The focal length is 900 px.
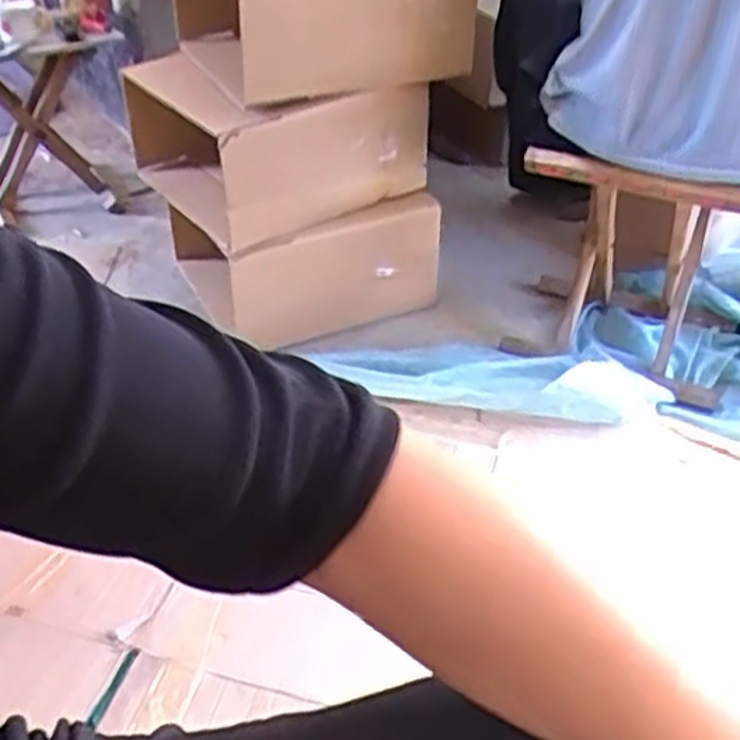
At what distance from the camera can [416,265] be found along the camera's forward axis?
4.799 ft

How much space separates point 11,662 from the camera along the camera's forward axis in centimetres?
94.2

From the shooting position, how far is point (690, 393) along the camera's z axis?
1331 mm

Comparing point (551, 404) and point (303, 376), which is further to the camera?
point (551, 404)

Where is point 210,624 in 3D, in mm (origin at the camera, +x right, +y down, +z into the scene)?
(-166, 265, 939)

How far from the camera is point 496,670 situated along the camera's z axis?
1.003 feet

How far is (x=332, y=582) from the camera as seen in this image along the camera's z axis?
0.345 meters

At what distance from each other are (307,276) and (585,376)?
464 mm

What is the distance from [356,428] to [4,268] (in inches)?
5.21

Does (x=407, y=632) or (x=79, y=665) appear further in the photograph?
(x=79, y=665)

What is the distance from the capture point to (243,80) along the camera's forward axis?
1.210m

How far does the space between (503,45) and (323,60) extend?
0.524m

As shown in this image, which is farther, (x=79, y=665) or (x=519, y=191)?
(x=519, y=191)

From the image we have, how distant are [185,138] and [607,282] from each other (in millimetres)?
714

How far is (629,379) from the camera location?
1.289 metres

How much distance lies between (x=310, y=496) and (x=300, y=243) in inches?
43.85

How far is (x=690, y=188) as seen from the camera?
1.154 metres

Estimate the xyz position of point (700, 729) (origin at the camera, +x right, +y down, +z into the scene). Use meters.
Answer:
(0.098, 0.107, 0.271)

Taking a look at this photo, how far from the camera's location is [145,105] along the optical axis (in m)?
1.439

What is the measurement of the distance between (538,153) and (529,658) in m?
1.035

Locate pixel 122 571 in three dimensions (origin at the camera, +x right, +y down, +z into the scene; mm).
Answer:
(-268, 218, 972)

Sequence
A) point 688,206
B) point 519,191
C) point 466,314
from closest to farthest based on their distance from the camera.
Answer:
point 688,206 → point 466,314 → point 519,191

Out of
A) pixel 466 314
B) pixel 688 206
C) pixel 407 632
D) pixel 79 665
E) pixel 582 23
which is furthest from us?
pixel 466 314
